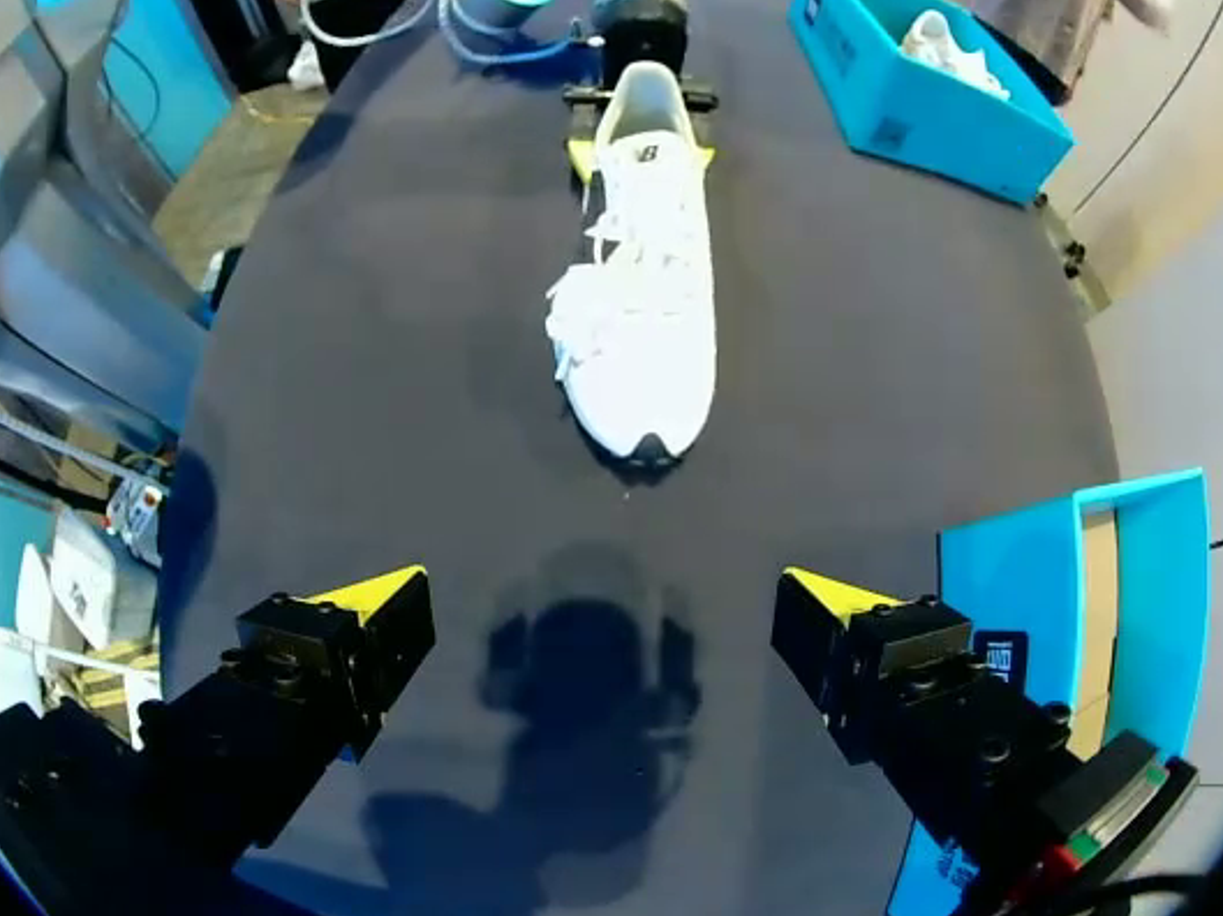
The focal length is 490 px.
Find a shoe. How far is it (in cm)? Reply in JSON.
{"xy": [632, 327], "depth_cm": 28.9}
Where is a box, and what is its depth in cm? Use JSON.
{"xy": [905, 109], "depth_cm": 37.2}
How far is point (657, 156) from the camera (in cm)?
31.6
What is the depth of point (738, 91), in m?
0.47
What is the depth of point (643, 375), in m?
0.28
